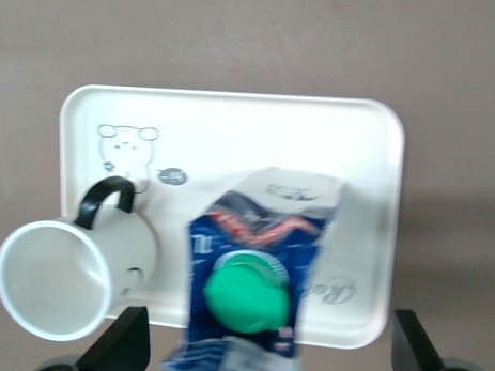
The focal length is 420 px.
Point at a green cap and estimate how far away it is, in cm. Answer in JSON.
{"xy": [246, 293], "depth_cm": 17.4}
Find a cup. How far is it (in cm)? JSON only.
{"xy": [65, 269], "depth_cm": 37.4}
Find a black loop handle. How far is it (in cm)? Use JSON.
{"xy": [112, 184], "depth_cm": 33.8}
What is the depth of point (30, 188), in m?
0.406
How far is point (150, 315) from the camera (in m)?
0.398
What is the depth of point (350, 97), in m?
0.353
